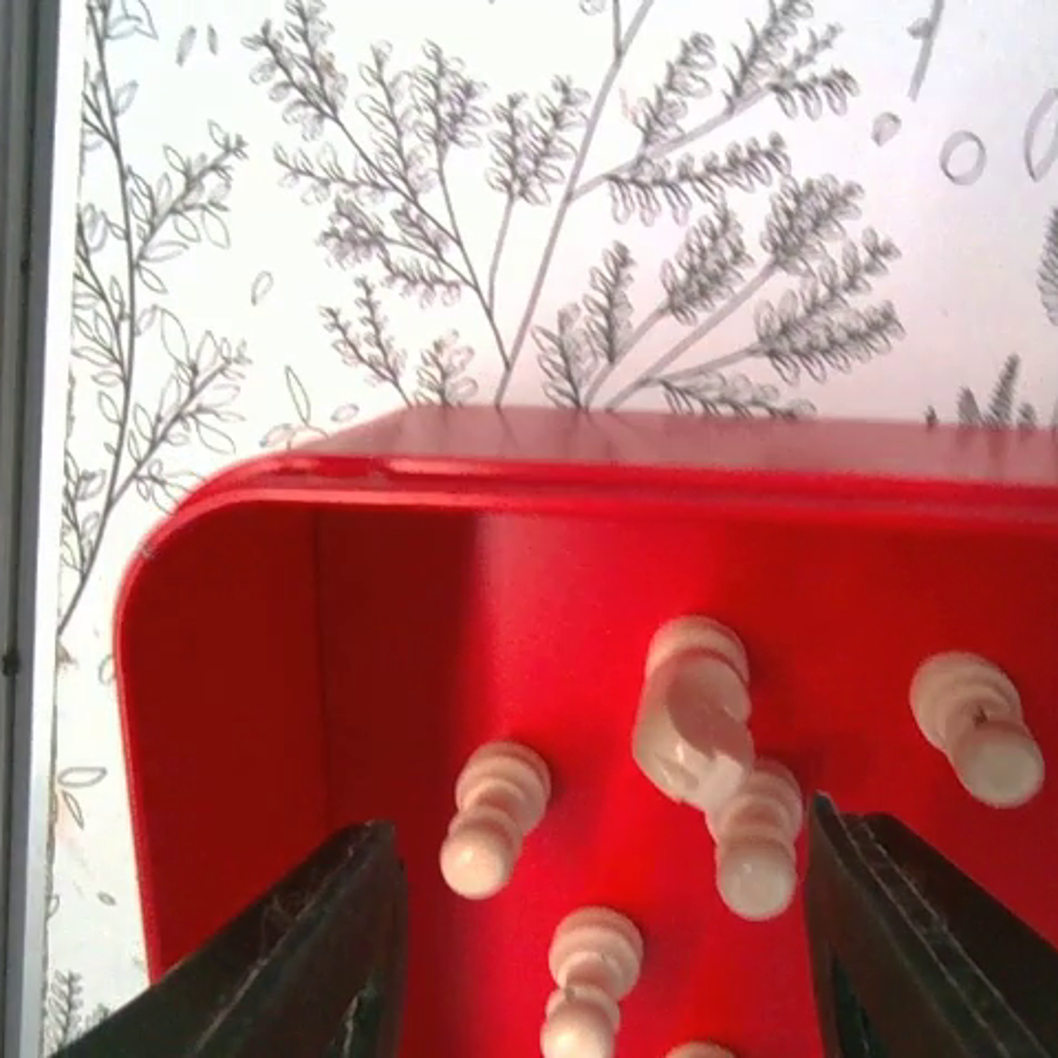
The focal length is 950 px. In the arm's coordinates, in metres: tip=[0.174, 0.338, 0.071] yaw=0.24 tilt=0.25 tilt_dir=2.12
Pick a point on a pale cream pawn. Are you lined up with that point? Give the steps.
Pale cream pawn: at (501, 792)
Spot straight below the gripper: (643, 764)
Error right in the image ≈ -0.025 m
Error up in the image ≈ -0.019 m
Image right, in the arm's axes = (cos(yaw), sin(yaw)) = (cos(0.24), sin(0.24)) = (0.971, 0.238)
Image up, in the arm's axes = (-sin(yaw), cos(yaw)) = (-0.238, 0.971)
Move = error right × image right + error up × image up = -0.025 × (0.971, 0.238) + (-0.019) × (-0.238, 0.971) = (-0.020, -0.024) m
Goal = tip + move = (0.174, 0.338) + (-0.020, -0.024) = (0.154, 0.314) m
Length of the move = √((-0.020)² + (-0.024)²) = 0.031 m
Lined up (within 0.02 m)? 0.031 ≥ 0.02, so no
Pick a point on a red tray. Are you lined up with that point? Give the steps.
Red tray: at (404, 589)
Spot straight below the gripper: (643, 764)
Error right in the image ≈ -0.042 m
Error up in the image ≈ 0.012 m
Image right, in the arm's axes = (cos(yaw), sin(yaw)) = (cos(0.24), sin(0.24)) = (0.971, 0.238)
Image up, in the arm's axes = (-sin(yaw), cos(yaw)) = (-0.238, 0.971)
Move = error right × image right + error up × image up = -0.042 × (0.971, 0.238) + 0.012 × (-0.238, 0.971) = (-0.044, 0.002) m
Goal = tip + move = (0.174, 0.338) + (-0.044, 0.002) = (0.130, 0.340) m
Length of the move = √((-0.044)² + 0.002²) = 0.044 m
Lined up (within 0.02 m)? 0.044 ≥ 0.02, so no
